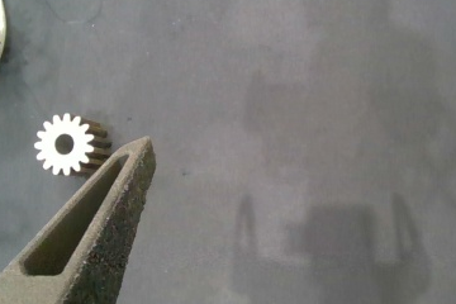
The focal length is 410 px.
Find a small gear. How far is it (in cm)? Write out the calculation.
Pixel: (72, 145)
Endpoints: (72, 118), (72, 171)
Apparent span = 171 − 118 = 53 px
Actual span ≈ 3.6 cm
Distance from the camera = focal length × actual span ÷ apparent span = 410 × 3.6 ÷ 53 = 27.8 cm
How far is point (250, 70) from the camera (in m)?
0.29
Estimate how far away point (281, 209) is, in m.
0.28
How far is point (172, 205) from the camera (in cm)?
29.1
